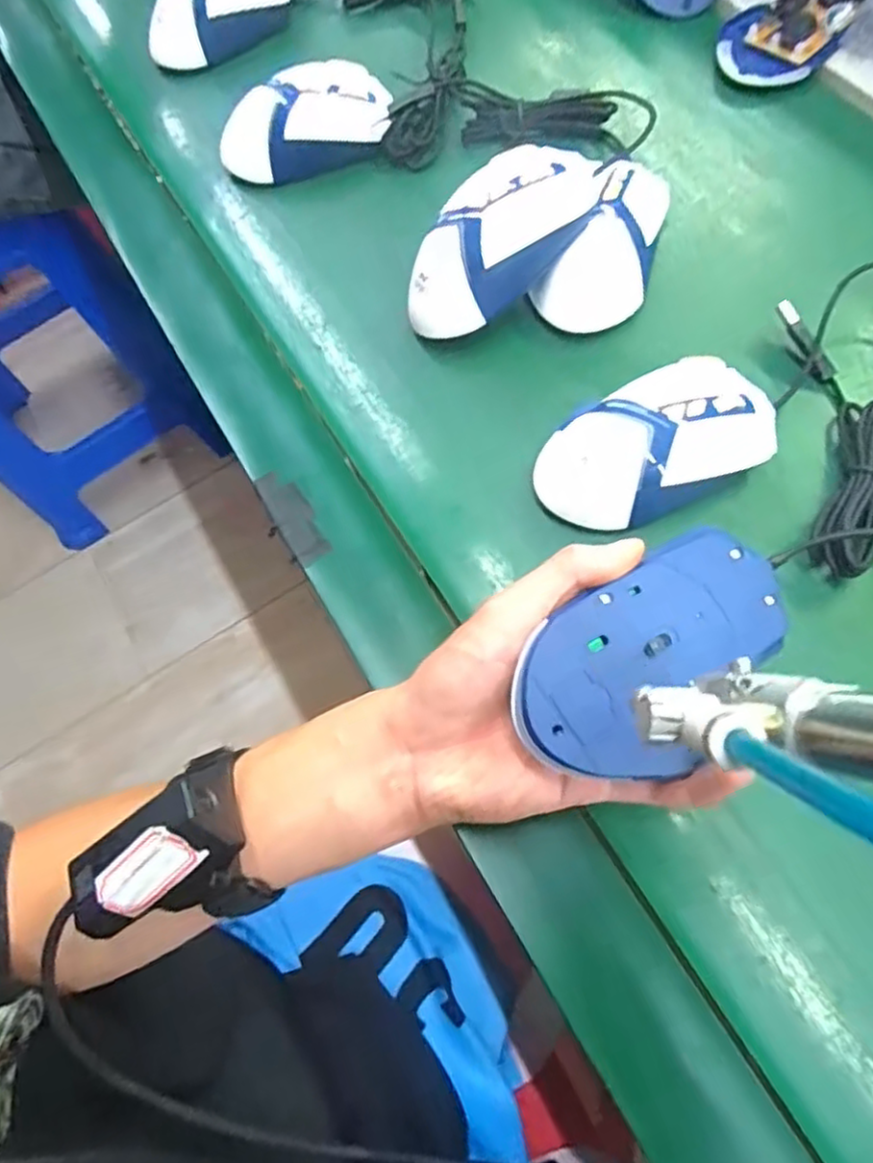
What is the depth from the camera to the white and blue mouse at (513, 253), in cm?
38.6
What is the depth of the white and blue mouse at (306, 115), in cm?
47.5
